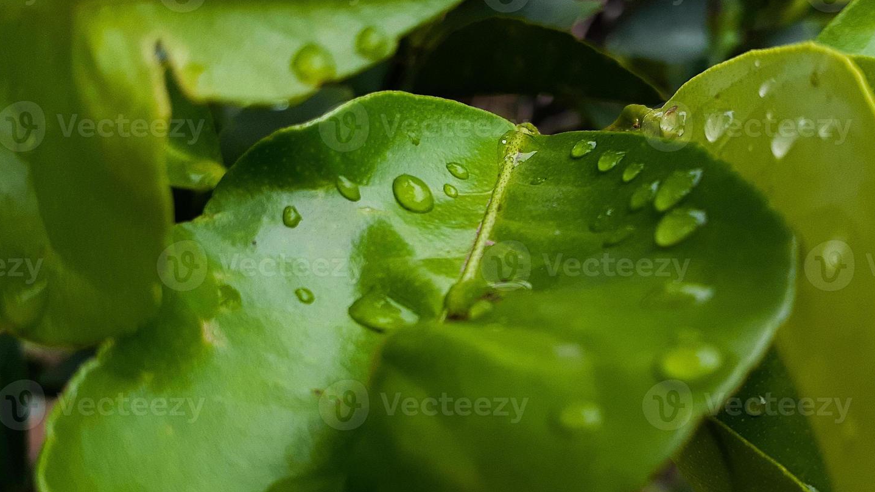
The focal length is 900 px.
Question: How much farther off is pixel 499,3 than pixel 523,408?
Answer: 7.2 cm

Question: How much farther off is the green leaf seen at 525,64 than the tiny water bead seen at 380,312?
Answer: 4.7 cm

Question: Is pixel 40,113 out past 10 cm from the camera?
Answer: no

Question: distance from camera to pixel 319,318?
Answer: 6.1 cm

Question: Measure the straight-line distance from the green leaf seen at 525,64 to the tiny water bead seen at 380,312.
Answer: 5.7 cm

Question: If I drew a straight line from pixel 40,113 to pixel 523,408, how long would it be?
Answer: 3.6 cm

